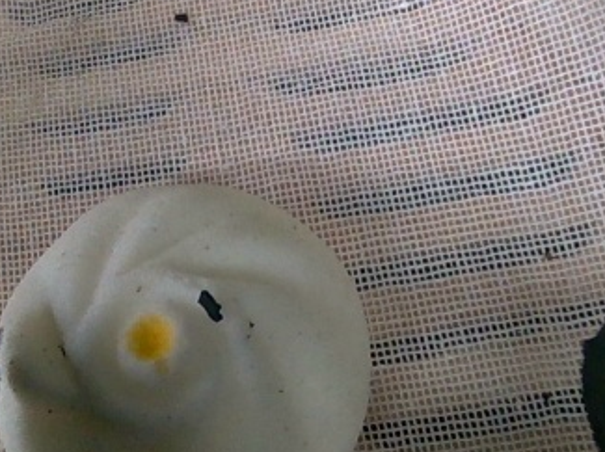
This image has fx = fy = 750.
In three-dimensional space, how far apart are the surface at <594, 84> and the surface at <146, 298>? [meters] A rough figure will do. Straight line: 0.09 m.
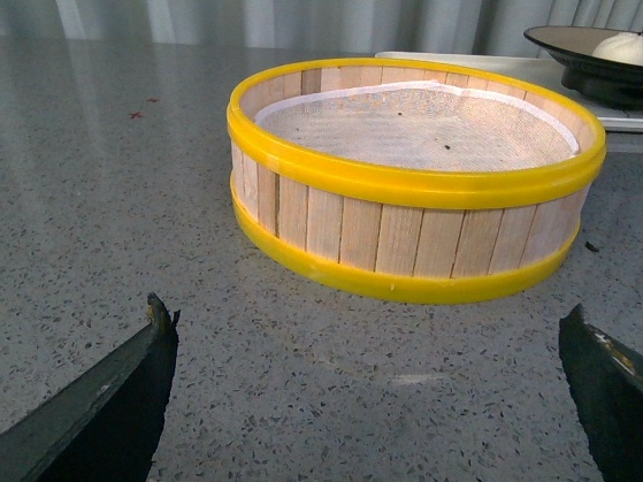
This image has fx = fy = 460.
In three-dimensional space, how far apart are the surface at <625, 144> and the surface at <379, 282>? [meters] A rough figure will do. Straight line: 0.35 m.
